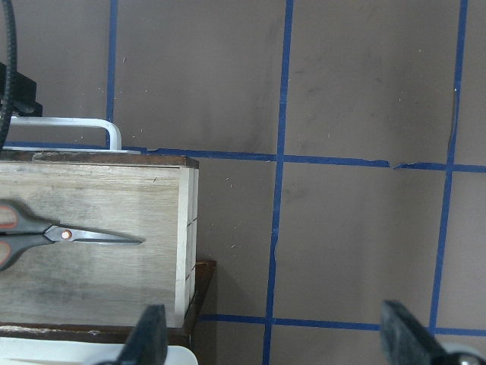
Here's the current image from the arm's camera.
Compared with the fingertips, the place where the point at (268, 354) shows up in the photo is lower.
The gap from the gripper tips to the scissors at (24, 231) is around 29.8 cm.
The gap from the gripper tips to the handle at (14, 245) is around 29.9 cm.
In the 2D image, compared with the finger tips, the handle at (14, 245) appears higher.
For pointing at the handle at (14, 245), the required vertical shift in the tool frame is down.
